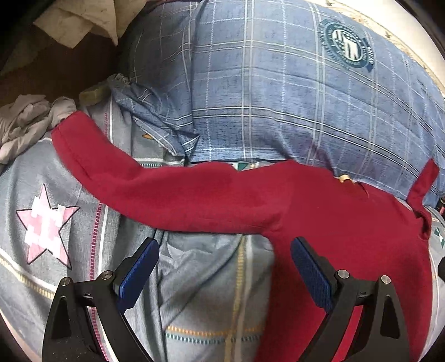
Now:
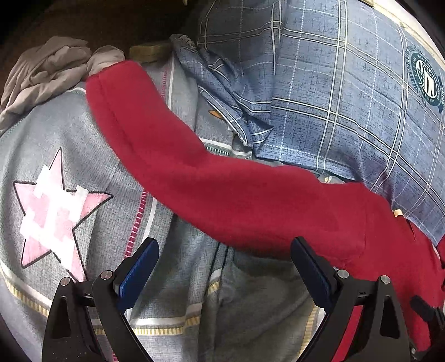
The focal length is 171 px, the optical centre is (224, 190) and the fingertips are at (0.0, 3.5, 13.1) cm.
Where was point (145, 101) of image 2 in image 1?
[93, 142]
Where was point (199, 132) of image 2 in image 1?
[135, 154]
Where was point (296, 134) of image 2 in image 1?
[220, 135]
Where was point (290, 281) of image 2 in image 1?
[216, 247]
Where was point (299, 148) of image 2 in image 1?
[226, 146]
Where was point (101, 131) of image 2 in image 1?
[67, 168]
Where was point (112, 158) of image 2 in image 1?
[77, 185]
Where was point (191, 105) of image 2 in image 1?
[127, 135]
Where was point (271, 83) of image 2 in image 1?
[188, 98]
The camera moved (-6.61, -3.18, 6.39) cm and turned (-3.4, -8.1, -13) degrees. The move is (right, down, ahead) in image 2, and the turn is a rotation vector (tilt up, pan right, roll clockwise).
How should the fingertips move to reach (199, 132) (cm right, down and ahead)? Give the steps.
In image 1: (135, 154)
Lens distortion: too large to triangulate
Estimated depth ≈ 23.1 cm
Right of the camera ≈ -3.6 cm
Down from the camera ≈ -8.2 cm
From the fingertips = (right, down, depth) - fingertips = (-3.6, -8.2, 23.1) - (0.0, 3.5, 13.1) = (-3.6, -11.7, 10.0) cm
Would closing now pinch that exact spot? no
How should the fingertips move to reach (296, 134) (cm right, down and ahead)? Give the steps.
In image 1: (220, 135)
Lens distortion: too large to triangulate
Estimated depth ≈ 29.3 cm
Right of the camera ≈ 13.7 cm
Down from the camera ≈ -10.5 cm
From the fingertips = (right, down, depth) - fingertips = (13.7, -10.5, 29.3) - (0.0, 3.5, 13.1) = (13.7, -14.0, 16.2) cm
Would closing now pinch that exact spot? no
